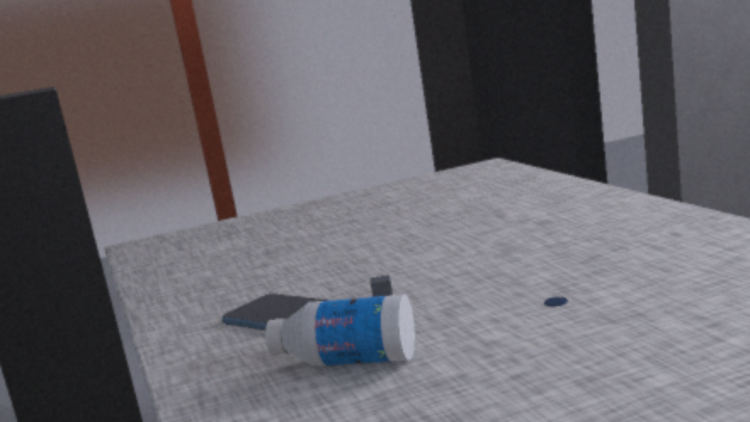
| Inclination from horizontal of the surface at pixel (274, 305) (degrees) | 0 deg |
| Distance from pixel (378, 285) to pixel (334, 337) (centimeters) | 17.7 cm |
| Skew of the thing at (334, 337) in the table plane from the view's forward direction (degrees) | 75 deg |
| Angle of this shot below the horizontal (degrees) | 13 deg |
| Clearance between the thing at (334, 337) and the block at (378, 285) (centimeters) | 12.0 cm |
